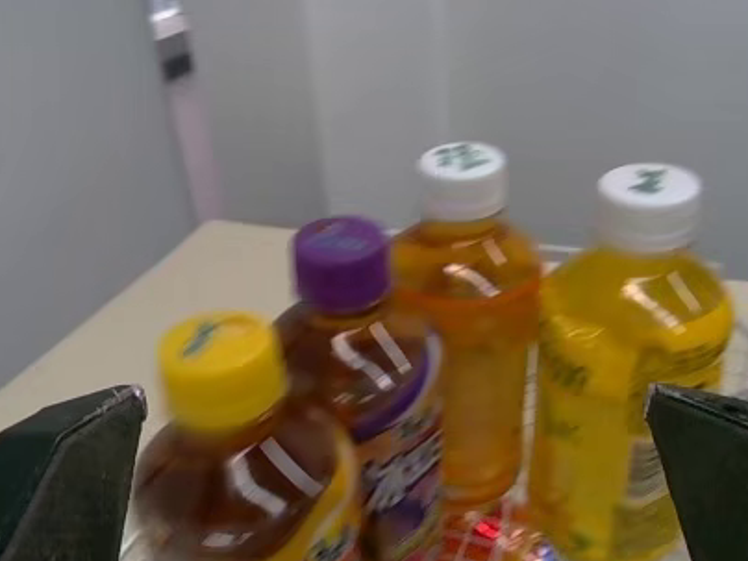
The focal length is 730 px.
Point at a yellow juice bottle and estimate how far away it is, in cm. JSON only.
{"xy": [637, 313], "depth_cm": 22.6}
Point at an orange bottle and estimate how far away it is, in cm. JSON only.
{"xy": [247, 504], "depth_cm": 18.7}
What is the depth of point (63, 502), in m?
0.072
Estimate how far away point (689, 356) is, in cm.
21.9
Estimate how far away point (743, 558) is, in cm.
7.9
